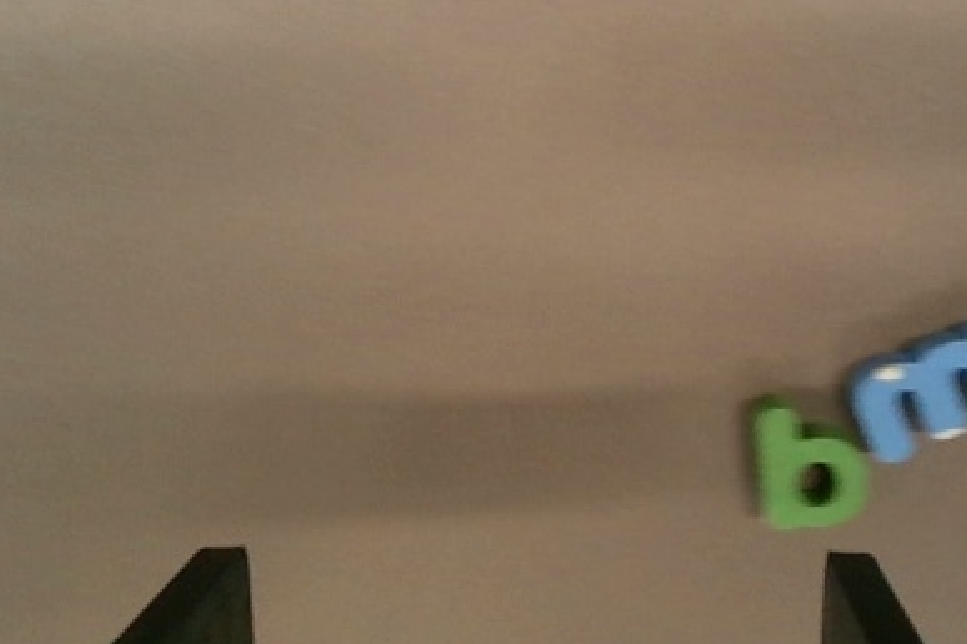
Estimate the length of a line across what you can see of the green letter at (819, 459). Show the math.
True span ≈ 2.4 cm
Endpoints: (759, 466), (861, 455)
Span in the image = √((861 - 759)² + (466 - 455)²) = 103 px
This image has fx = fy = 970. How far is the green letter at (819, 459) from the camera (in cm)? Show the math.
Depth = focal length × true span / span in the image = 970 × 2.4 / 103 = 22.6 cm
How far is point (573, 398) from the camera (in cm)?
23.1
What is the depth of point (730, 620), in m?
0.248
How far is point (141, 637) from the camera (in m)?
0.121
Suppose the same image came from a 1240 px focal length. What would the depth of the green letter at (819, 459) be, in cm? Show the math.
Depth = focal length × true span / span in the image = 1240 × 2.4 / 103 = 28.9 cm
